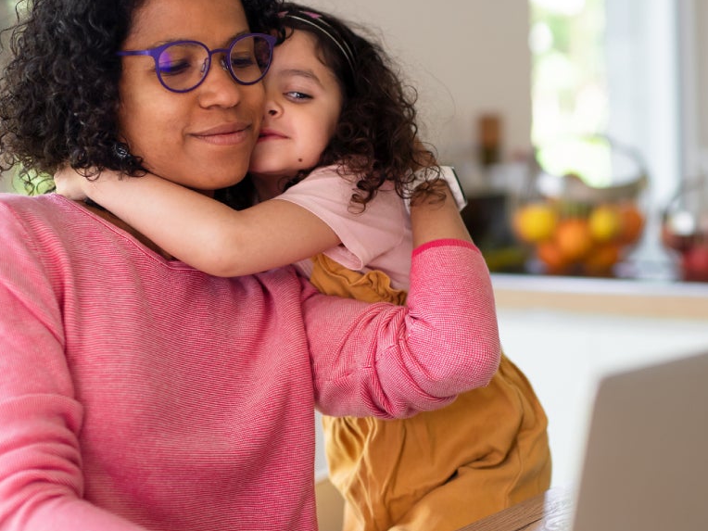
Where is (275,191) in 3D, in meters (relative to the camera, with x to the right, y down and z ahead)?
(-0.10, -0.09, 1.40)

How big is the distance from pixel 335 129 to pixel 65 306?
0.43 meters

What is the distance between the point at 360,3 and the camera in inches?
98.6

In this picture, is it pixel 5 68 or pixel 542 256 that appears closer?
pixel 5 68

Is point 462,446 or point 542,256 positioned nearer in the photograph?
point 462,446

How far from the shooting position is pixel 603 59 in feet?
13.6

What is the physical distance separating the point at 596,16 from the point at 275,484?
10.6 feet

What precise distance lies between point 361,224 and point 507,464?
1.10ft

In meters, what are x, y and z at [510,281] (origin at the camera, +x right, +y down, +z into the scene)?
(0.37, 0.04, 2.70)

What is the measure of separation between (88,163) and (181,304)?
6.7 inches

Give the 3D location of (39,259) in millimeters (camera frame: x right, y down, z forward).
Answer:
(-286, -6, 1047)

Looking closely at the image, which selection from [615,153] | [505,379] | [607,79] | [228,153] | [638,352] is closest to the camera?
[228,153]

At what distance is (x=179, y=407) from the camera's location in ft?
3.69

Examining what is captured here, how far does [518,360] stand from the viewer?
2.66 m

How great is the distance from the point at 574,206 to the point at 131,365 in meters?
1.86

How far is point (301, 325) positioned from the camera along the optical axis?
4.19 ft

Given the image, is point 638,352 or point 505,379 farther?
point 638,352

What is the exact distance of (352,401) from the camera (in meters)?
1.27

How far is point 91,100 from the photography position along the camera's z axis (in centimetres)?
113

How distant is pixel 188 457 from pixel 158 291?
167mm

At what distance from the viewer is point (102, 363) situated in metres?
1.06

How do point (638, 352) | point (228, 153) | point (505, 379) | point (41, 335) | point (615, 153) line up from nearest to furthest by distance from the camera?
point (41, 335)
point (228, 153)
point (505, 379)
point (638, 352)
point (615, 153)

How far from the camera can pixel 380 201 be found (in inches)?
53.4
